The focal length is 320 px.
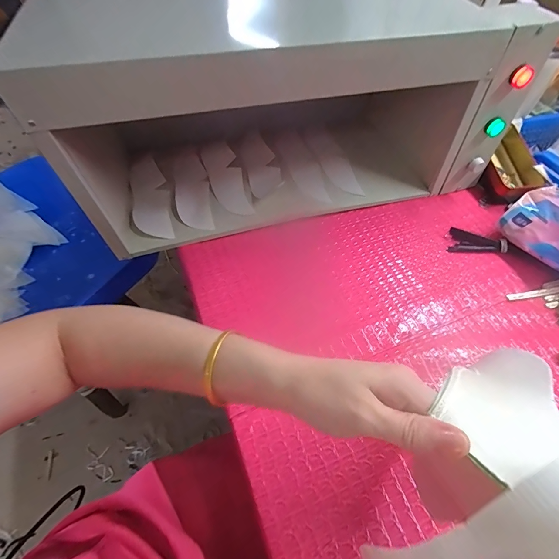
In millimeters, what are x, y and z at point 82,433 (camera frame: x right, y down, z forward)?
(-647, 508, 1130)

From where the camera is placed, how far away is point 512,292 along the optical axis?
1.545 ft

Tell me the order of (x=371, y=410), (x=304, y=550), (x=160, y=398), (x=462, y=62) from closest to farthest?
(x=371, y=410) → (x=304, y=550) → (x=462, y=62) → (x=160, y=398)

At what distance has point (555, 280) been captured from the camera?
47.1cm

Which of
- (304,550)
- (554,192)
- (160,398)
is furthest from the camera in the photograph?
(160,398)

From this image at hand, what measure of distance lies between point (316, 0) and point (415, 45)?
28.6 cm

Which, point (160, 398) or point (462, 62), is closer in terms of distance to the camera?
point (462, 62)

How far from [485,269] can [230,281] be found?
1.340 feet

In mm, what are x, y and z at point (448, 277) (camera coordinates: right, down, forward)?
(270, -4, 494)

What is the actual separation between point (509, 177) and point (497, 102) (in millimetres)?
211

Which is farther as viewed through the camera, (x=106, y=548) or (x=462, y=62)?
(x=462, y=62)

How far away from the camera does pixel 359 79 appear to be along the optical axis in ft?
1.292

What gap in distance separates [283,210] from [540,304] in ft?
1.433

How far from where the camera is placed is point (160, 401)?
115.3cm

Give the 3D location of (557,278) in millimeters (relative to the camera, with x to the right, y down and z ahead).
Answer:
(434, -1, 472)

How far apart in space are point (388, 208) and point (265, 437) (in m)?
0.442

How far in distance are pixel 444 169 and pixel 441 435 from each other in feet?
1.778

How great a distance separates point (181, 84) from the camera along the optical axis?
14.01 inches

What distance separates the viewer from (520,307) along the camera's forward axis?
455 millimetres

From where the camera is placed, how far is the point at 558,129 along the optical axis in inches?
28.57

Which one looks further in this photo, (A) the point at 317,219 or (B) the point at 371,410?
(A) the point at 317,219

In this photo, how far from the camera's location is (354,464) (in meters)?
0.344

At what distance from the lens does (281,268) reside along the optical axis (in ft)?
1.702
